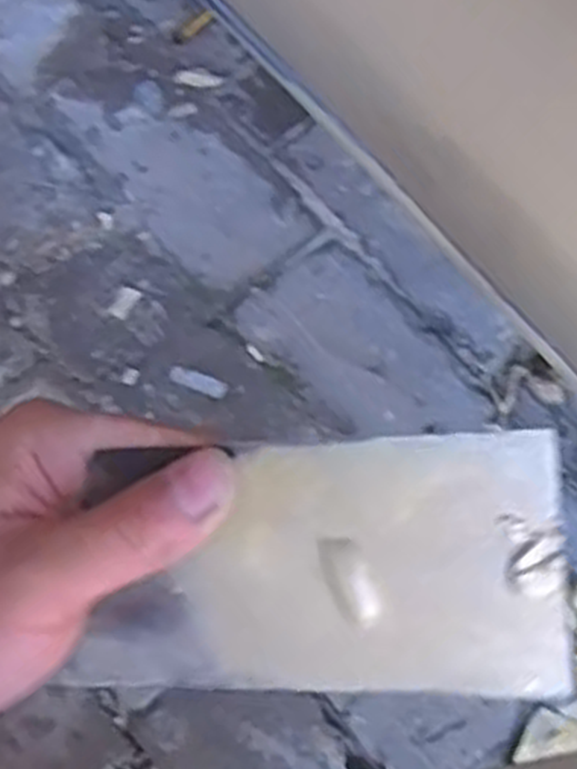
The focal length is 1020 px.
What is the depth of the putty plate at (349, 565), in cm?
27.6
